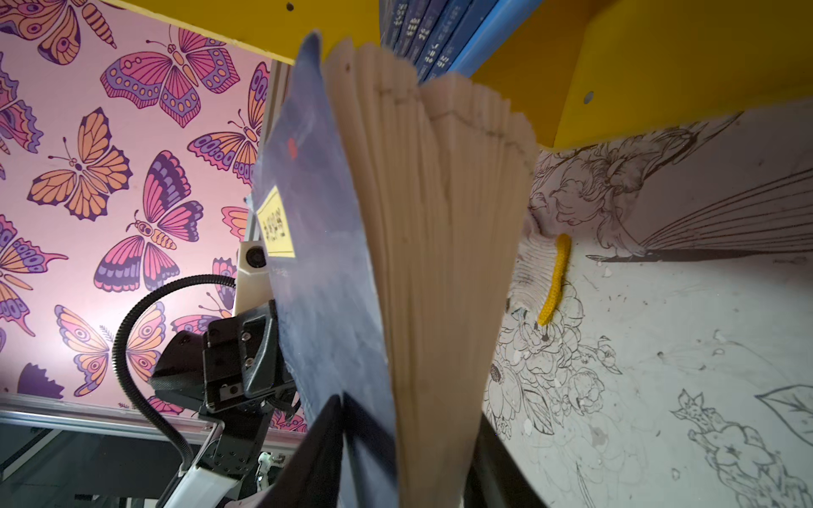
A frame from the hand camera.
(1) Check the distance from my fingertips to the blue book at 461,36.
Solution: Looks like 180 millimetres.
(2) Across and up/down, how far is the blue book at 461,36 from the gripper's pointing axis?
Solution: Go 38 millimetres to the right and 115 millimetres up.
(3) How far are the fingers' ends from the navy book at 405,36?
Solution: 215 millimetres away.
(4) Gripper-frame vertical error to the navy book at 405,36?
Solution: For the arm to point straight at the navy book at 405,36, its up/down shift in the gripper's frame is 121 millimetres up.
